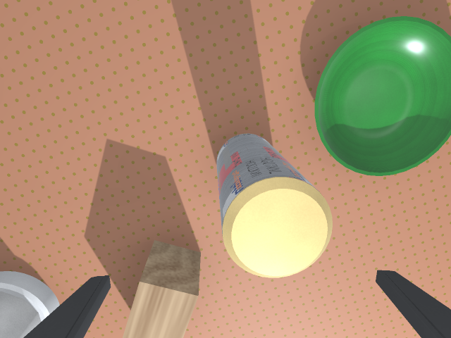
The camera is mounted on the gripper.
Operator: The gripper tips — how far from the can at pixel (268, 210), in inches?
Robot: 1.2
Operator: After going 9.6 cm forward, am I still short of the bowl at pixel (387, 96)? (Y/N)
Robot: Y
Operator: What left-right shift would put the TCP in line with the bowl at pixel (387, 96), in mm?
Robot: right 135
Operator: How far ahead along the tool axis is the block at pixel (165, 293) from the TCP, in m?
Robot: 0.091
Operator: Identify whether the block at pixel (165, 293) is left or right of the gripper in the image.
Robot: left
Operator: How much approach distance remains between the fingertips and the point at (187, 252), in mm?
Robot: 147
